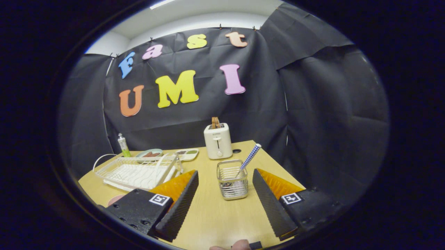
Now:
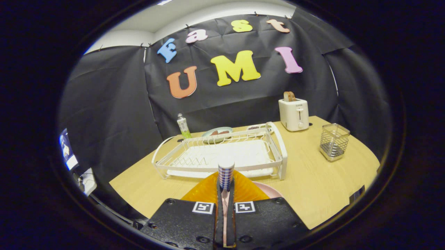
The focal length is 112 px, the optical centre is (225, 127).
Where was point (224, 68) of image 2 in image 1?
[165, 89]
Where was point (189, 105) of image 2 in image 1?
[134, 124]
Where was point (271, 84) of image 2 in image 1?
[207, 107]
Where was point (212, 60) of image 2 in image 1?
[156, 80]
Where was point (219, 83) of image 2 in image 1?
[159, 105]
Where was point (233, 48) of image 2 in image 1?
[178, 68]
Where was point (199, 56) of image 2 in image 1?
[148, 75]
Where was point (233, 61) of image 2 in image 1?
[175, 83]
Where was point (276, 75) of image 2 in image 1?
[215, 97]
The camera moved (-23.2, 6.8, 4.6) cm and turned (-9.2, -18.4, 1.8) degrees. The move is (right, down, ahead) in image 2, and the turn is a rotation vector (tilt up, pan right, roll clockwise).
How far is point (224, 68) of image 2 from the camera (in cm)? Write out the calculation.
Match in image 1: (165, 89)
Lens distortion: too large to triangulate
Estimated depth ≈ 76.7 cm
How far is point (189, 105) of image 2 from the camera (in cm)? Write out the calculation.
Match in image 1: (134, 124)
Lens distortion: too large to triangulate
Estimated depth ≈ 89.7 cm
